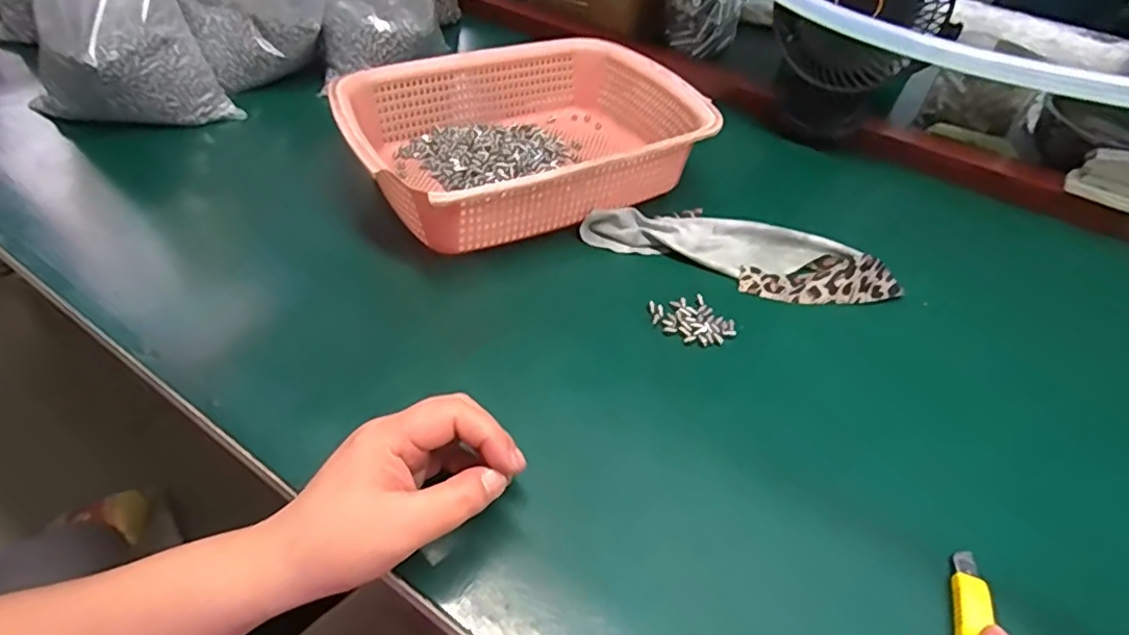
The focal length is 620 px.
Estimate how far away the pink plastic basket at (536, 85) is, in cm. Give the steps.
Edges: (365, 169), (710, 99)
Physical size: about 30.9 cm
Apparent size = sqrt((710 - 365)^2 + (169 - 99)^2) = 352 px
Depth = focal length * physical size / apparent size = 620 * 30.9 / 352 = 54.4 cm
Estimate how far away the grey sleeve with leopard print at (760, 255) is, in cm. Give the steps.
Edges: (580, 222), (903, 292)
Physical size: about 26.9 cm
Apparent size = sqrt((903 - 580)^2 + (292 - 222)^2) = 330 px
Depth = focal length * physical size / apparent size = 620 * 26.9 / 330 = 50.5 cm
